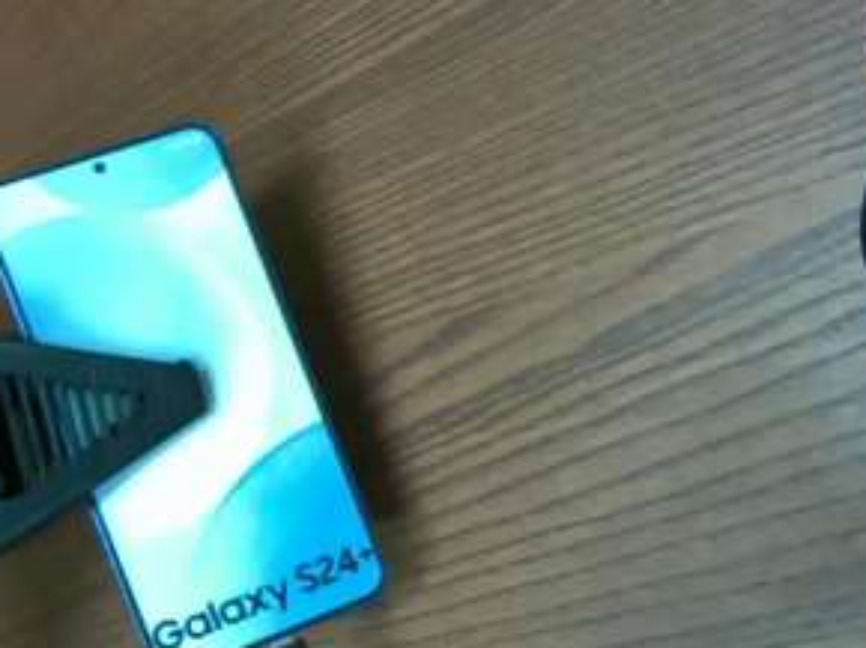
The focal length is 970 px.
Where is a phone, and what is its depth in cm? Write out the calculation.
Position in the image: (126, 255)
Endpoints: (89, 155), (277, 636)
Apparent span = √((277 − 89)² + (636 − 155)²) = 516 px
True span ≈ 15.6 cm
Distance = focal length × true span ÷ apparent span = 970 × 15.6 ÷ 516 = 29.3 cm
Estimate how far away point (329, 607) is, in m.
0.30
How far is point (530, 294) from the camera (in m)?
0.30
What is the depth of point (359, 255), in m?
0.34
